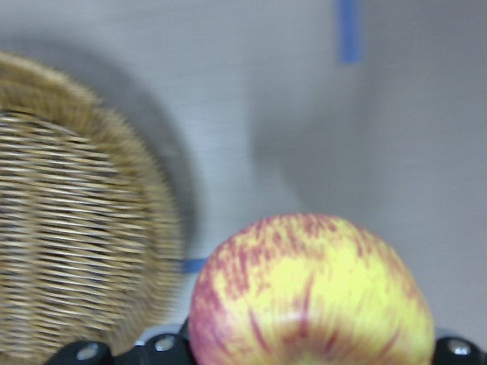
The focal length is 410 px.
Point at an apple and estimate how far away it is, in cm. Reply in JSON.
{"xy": [304, 297], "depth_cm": 9.5}
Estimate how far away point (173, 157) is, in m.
0.259
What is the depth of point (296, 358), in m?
0.095
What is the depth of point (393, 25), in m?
0.235
